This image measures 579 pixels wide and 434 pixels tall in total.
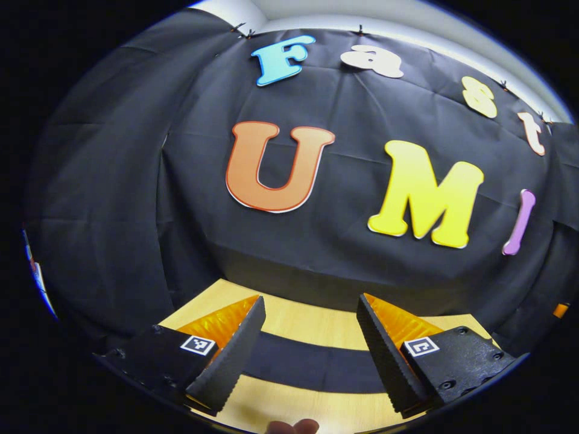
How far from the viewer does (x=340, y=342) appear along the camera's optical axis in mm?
424

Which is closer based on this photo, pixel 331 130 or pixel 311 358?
pixel 311 358

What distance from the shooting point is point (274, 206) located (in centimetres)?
53.1

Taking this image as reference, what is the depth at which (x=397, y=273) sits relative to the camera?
1.542 ft

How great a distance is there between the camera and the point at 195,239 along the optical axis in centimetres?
62.8

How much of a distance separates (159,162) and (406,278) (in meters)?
0.922

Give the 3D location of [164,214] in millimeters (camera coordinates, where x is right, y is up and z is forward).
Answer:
(-461, 14, 603)

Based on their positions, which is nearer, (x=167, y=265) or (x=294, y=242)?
(x=294, y=242)

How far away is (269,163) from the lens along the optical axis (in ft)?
1.727

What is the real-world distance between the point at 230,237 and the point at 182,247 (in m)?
0.251

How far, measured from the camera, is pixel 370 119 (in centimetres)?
44.0

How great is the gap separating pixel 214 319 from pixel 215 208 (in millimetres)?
517

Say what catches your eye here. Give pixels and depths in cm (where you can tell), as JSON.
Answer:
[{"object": "black wall cloth", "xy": [113, 198]}, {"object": "jeans", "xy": [312, 367]}, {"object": "table", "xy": [294, 319], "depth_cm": 53.1}]

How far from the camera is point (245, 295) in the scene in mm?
625

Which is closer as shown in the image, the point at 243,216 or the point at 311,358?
the point at 311,358

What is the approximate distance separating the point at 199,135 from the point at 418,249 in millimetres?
788

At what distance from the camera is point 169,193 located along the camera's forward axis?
59.1cm

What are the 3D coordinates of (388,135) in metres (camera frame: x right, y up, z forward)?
(0.259, 0.256, 0.428)
